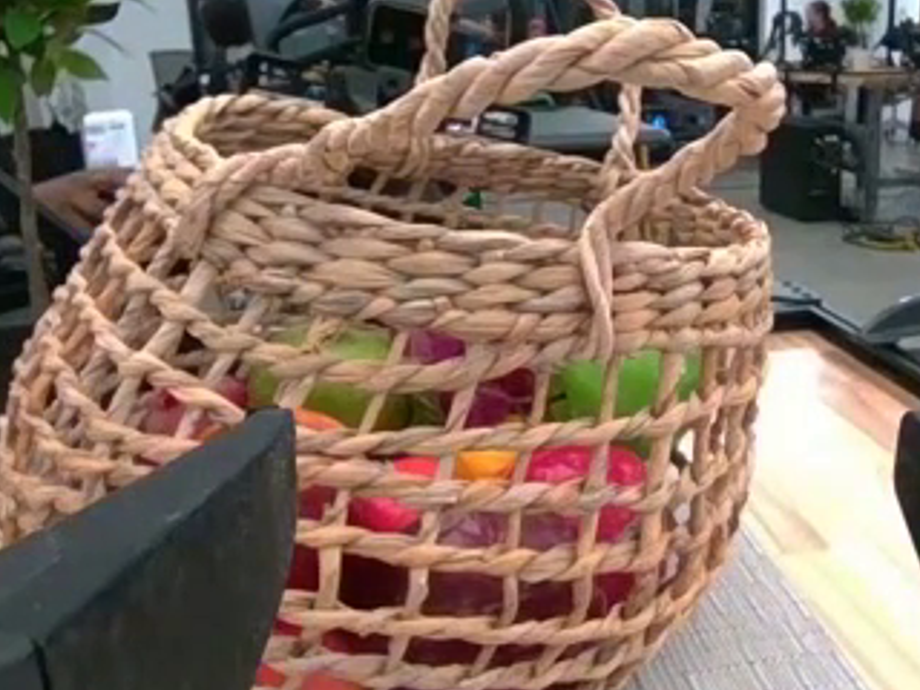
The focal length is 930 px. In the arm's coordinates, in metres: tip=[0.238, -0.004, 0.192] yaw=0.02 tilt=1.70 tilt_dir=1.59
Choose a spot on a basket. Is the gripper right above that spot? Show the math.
Basket: pixel (447, 395)
Where the gripper would land: below the image
Error right in the image ≈ -0.037 m
Error up in the image ≈ 0.160 m
Image right, in the arm's axes = (cos(yaw), sin(yaw)) = (cos(0.02), sin(0.02)) = (1.000, 0.020)
Image up, in the arm's axes = (-sin(yaw), cos(yaw)) = (-0.020, 1.000)
Move = error right × image right + error up × image up = -0.037 × (1.000, 0.020) + 0.160 × (-0.020, 1.000) = (-0.040, 0.159) m
New position = tip + move = (0.238, -0.004) + (-0.040, 0.159) = (0.198, 0.155) m
Distance to move = √((-0.040)² + 0.159²) = 0.164 m
Lined up (within 0.02 m)? 0.164 ≥ 0.02, so no
